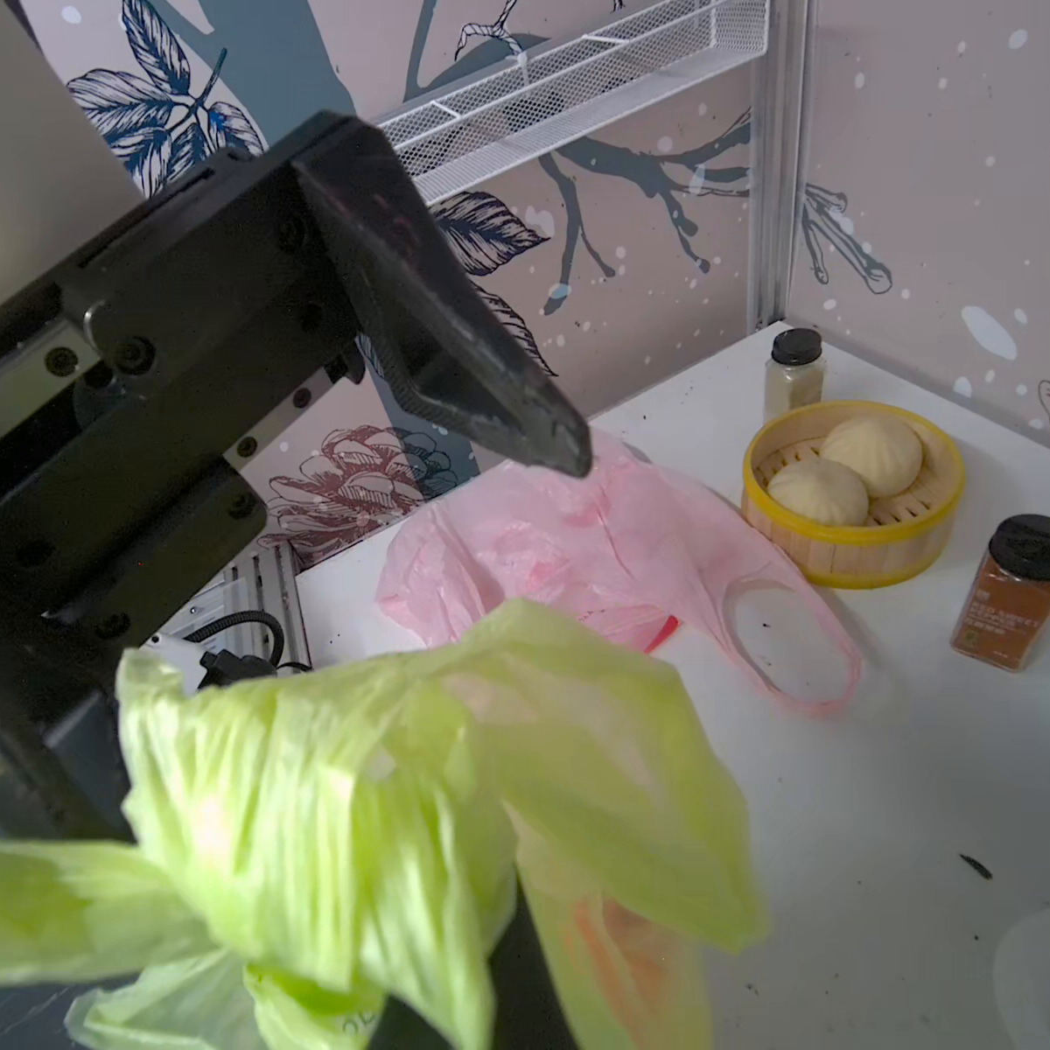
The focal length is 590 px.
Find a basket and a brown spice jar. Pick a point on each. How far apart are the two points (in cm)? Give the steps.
Basket: pixel (878, 552), depth ≈ 46.9 cm
Brown spice jar: pixel (1035, 549), depth ≈ 37.0 cm
Gap in the image plane ≈ 3.1 cm
Depth gap = 46.9 - 37.0 = 9.9 cm
Total distance = √(gap in the image plane² + depth gap²) = √(3.1² + 9.9²) = 10.4 cm
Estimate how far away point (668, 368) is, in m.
0.85
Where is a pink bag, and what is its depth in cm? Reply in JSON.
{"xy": [621, 544], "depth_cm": 58.7}
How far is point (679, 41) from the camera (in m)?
0.56
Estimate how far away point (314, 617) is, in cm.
66.4
